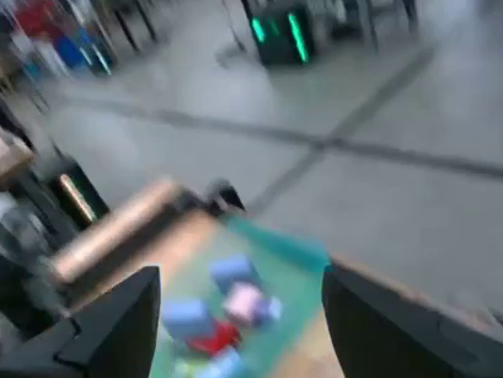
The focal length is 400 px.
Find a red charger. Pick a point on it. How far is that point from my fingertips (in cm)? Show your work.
Where the fingertips would meet: at (247, 282), depth ≈ 10.9 cm
Red charger: at (212, 345), depth ≈ 49.5 cm
Ahead = object depth - fingertip depth = 49.5 - 10.9 = 38.6 cm
Right of the fingertips ≈ -0.6 cm
Down from the fingertips ≈ 14.3 cm
Distance = sqrt(ahead^2 + right^2 + down^2) = sqrt(38.6^2 + (-0.6)^2 + 14.3^2) = 41.2 cm
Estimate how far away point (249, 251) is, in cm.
61.5
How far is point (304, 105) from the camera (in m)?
2.863
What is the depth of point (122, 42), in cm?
582.2
